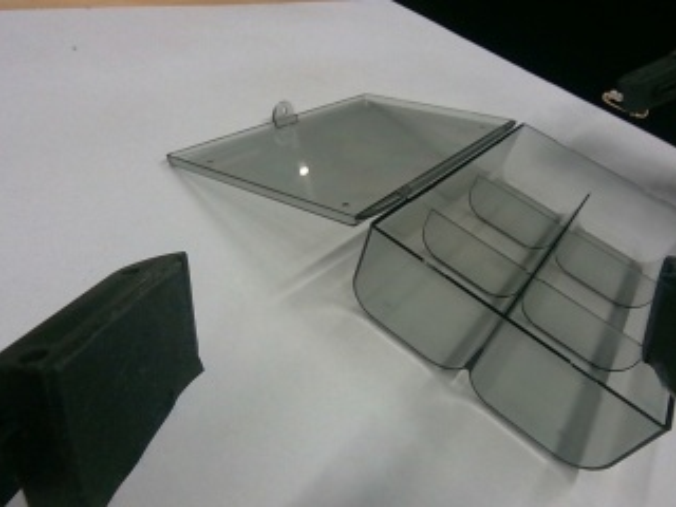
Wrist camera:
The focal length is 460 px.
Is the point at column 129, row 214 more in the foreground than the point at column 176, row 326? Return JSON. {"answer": false}
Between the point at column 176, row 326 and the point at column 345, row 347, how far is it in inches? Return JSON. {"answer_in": 4.4}
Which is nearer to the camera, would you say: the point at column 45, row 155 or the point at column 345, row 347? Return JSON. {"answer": "point at column 345, row 347"}
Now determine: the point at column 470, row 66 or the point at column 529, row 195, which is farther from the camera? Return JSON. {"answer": "point at column 470, row 66"}
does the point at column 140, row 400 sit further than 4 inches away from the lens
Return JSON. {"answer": false}
